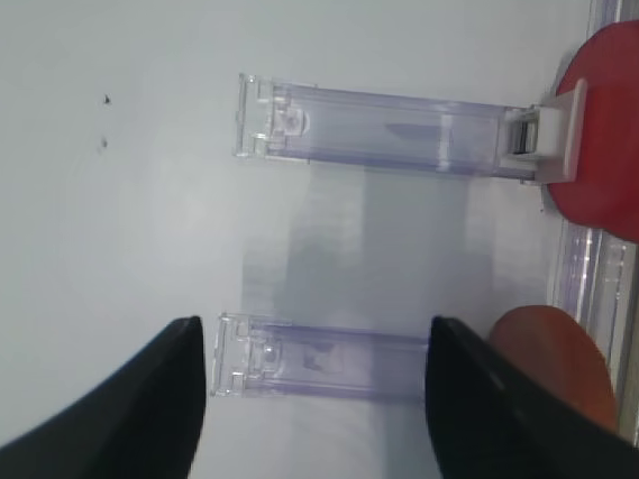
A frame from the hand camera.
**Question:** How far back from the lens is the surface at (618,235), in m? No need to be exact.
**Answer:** 0.23m, roughly.

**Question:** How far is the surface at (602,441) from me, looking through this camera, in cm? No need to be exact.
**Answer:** About 7cm.

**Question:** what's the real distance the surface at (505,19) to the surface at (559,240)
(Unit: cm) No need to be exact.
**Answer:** Looks like 11cm.

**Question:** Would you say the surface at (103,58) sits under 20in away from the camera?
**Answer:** yes

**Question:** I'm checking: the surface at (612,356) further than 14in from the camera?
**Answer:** no

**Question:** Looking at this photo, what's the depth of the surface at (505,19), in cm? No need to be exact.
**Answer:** Depth: 26cm.

